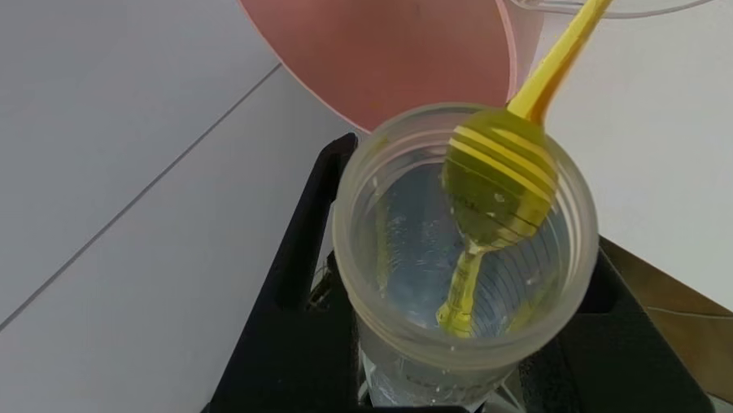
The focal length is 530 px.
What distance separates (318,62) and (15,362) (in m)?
0.287

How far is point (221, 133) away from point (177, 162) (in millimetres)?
44

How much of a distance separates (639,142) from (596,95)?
0.112ft

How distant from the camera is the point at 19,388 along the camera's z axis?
375 mm

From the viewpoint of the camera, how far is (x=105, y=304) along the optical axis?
0.405 meters

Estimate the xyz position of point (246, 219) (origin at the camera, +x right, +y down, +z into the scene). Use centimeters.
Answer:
(-11.8, 1.2, 52.2)

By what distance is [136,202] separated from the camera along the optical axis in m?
0.374

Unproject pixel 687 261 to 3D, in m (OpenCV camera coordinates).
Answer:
(0.195, 0.034, 0.315)

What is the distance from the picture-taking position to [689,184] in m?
0.268

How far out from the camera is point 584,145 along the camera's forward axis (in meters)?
0.297

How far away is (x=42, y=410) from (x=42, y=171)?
8.33 inches

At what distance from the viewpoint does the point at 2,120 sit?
0.854ft

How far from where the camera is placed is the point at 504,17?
151mm

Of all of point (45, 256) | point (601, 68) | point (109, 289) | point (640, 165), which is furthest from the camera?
point (109, 289)

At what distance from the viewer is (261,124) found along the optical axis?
0.453m

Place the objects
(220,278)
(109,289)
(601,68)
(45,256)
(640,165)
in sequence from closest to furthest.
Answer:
1. (601,68)
2. (640,165)
3. (45,256)
4. (109,289)
5. (220,278)

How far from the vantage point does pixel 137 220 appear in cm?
38.7

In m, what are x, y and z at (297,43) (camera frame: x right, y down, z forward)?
(-0.035, -0.084, 0.266)

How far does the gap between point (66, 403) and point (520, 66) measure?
432 mm

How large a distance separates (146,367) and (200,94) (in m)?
0.275

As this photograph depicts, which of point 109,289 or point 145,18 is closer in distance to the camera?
point 145,18

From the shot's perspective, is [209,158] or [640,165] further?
[209,158]

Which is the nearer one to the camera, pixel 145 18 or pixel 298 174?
pixel 145 18
